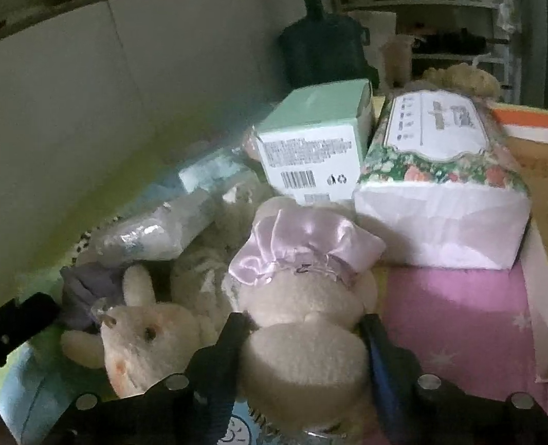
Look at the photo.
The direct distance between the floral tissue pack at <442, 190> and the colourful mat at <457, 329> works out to 0.064 meters.
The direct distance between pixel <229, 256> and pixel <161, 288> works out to 0.046 meters.
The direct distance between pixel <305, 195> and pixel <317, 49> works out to 0.829 meters.
